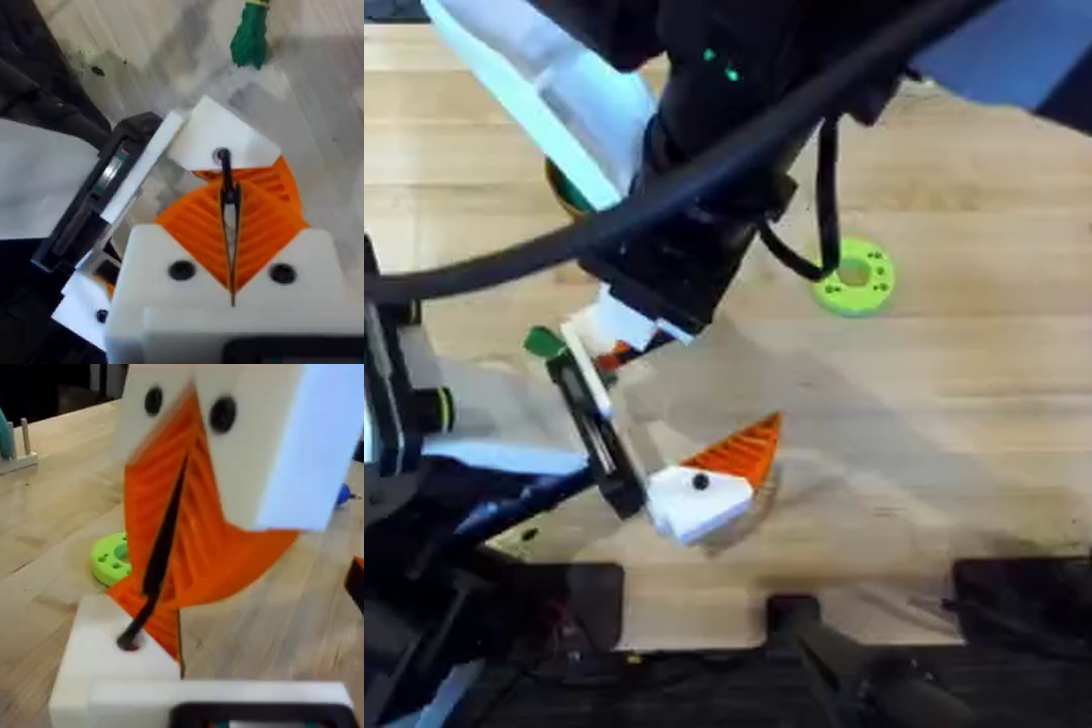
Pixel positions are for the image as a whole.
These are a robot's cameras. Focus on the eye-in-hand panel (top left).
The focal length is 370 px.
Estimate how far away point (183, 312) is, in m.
0.11
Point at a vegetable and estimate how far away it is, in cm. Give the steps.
Location: (251, 36)
Endpoints: (234, 32), (265, 34)
Size in pixels = √((265 − 234)² + (34 − 32)²) = 31 px
Actual size ≈ 2.7 cm
Distance from the camera = focal length × actual size ÷ size in pixels = 370 × 2.7 ÷ 31 = 32.2 cm
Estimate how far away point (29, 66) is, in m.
0.37
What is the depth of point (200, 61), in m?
0.36
